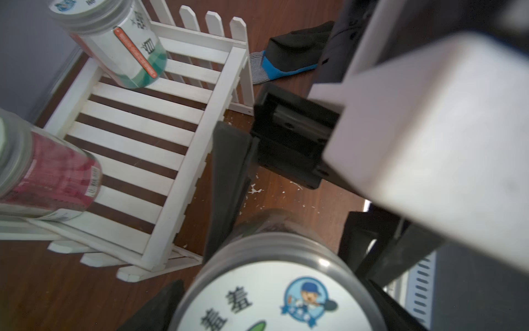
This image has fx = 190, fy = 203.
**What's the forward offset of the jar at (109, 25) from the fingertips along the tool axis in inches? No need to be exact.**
7

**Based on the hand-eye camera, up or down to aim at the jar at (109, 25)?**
up

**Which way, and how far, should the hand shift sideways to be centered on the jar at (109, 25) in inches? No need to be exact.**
left by 6

